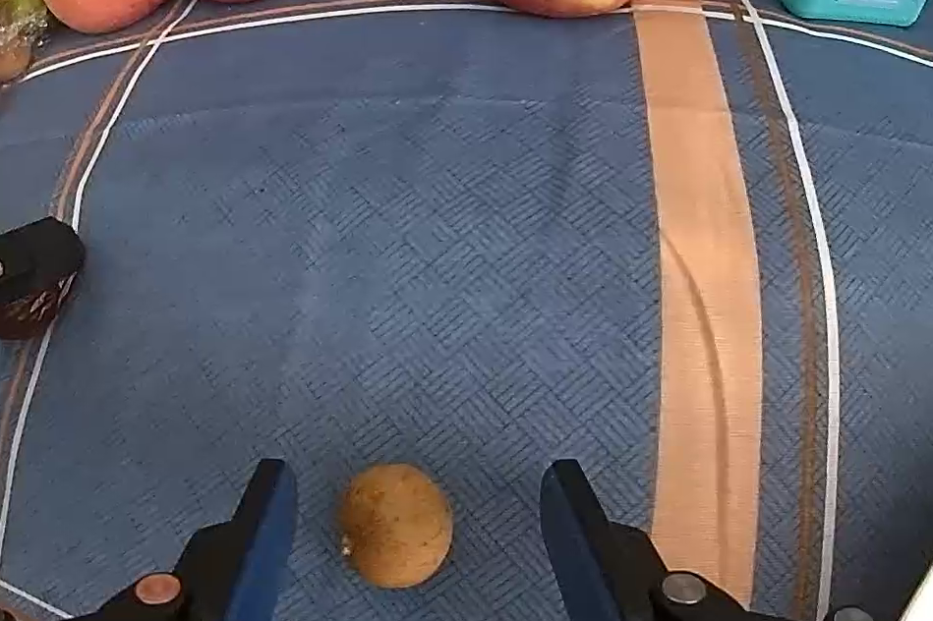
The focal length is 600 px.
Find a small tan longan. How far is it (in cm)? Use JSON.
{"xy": [394, 525], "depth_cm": 11.7}
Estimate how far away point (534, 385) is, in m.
0.138
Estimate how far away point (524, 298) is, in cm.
14.6
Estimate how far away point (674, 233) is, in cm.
14.2
